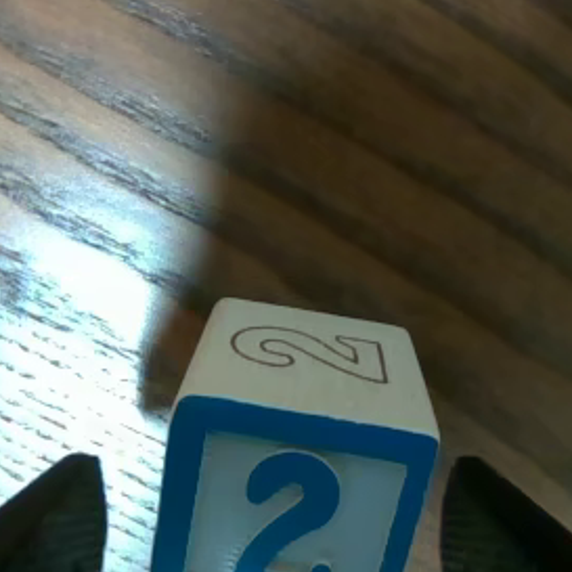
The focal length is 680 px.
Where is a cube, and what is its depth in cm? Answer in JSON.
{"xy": [300, 451], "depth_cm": 7.7}
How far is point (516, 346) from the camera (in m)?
0.102
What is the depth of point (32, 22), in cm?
9.5
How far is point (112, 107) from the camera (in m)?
0.097
